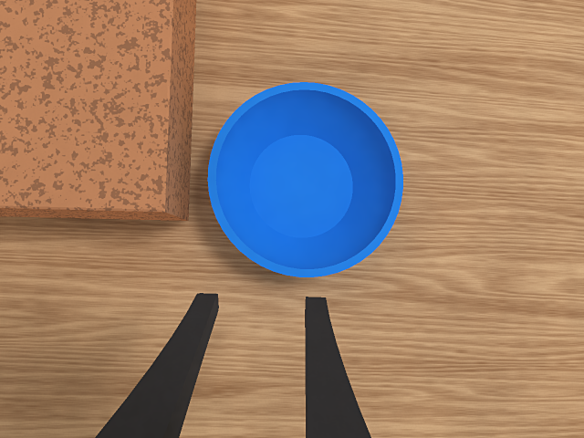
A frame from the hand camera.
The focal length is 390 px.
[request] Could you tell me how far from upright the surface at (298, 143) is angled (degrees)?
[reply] 90 degrees.
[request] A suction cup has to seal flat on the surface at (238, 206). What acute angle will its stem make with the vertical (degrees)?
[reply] 54 degrees.
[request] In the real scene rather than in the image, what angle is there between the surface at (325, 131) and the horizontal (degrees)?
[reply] 50 degrees.
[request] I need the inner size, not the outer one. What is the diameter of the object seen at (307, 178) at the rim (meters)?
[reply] 0.086 m.
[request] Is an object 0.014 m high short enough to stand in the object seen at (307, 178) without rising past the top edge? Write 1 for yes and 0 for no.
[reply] 1
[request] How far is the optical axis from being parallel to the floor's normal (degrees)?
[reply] 7 degrees.
